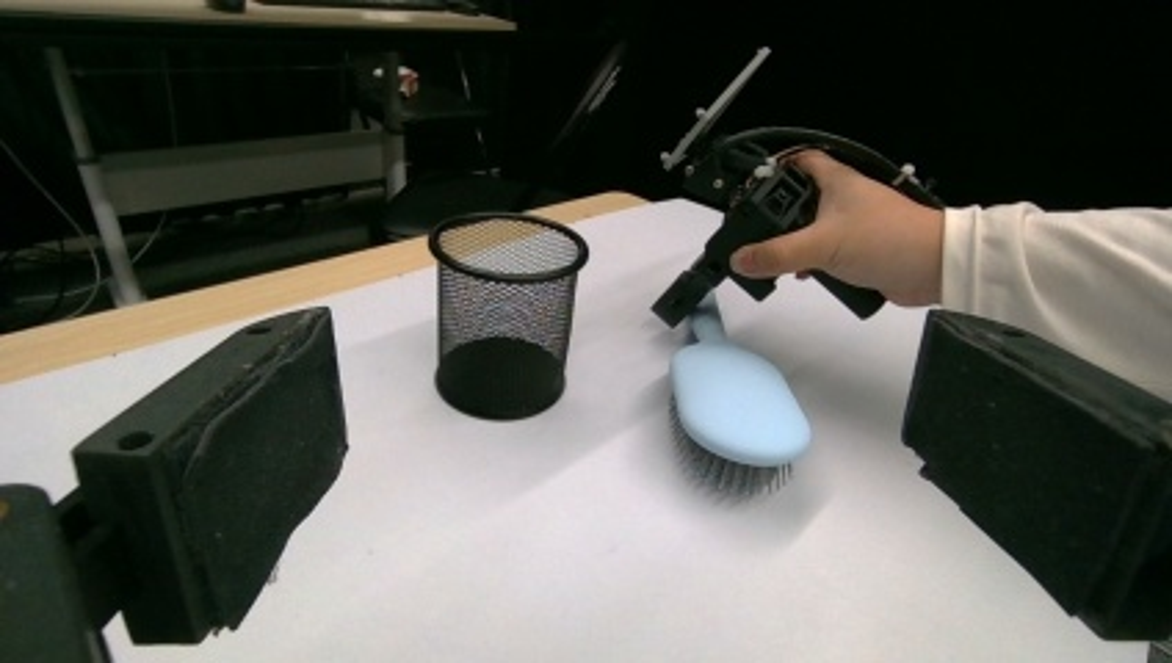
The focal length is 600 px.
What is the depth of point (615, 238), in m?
0.62
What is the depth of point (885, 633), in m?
0.26
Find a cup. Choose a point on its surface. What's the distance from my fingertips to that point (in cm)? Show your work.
Where the fingertips would meet: at (640, 366), depth ≈ 11.2 cm
Cup: at (509, 255), depth ≈ 38.3 cm
Forward = object depth - fingertip depth = 38.3 - 11.2 = 27.1 cm
Right of the fingertips ≈ -5.7 cm
Down from the fingertips ≈ -5.5 cm
Total distance = √(forward² + right² + down²) = √(27.1² + (-5.7)² + (-5.5)²) = 28.2 cm
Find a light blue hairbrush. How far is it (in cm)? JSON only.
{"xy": [742, 426], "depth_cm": 31.8}
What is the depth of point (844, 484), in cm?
34.4
